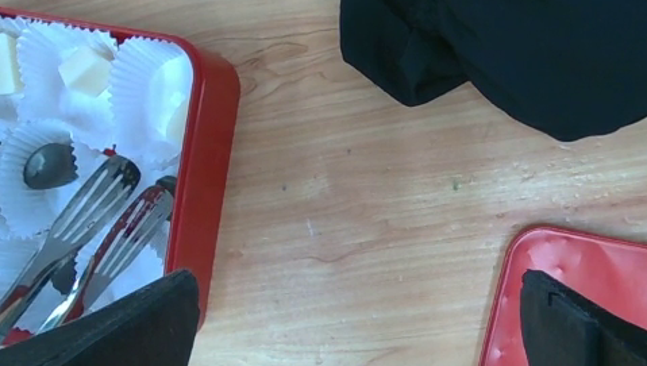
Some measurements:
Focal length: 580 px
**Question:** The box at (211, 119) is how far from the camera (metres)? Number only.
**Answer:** 0.330

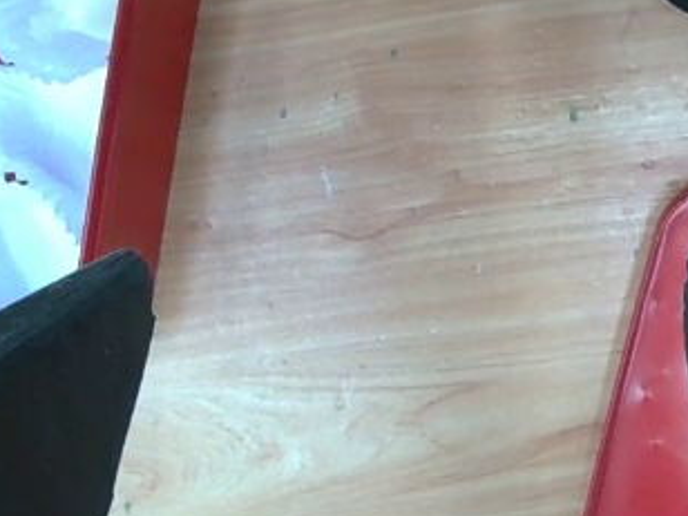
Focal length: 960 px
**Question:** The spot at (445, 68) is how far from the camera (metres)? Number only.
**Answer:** 0.332

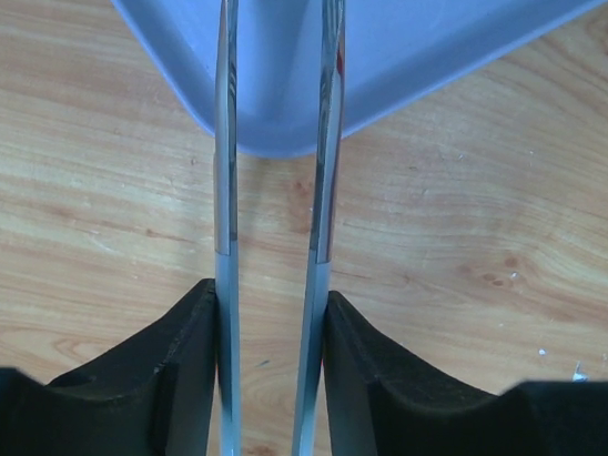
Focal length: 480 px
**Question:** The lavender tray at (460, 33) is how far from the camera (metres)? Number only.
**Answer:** 0.157

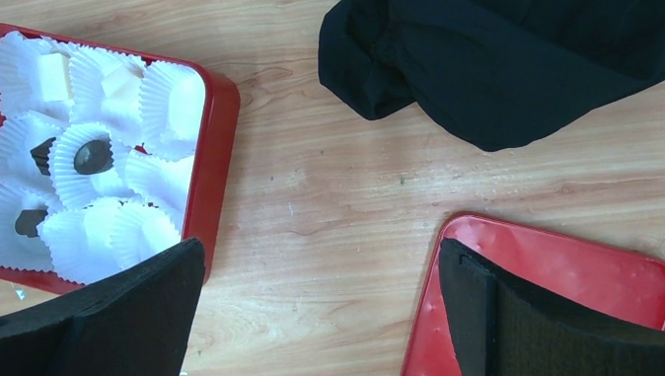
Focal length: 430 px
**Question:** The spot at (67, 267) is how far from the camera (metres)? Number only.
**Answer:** 0.336

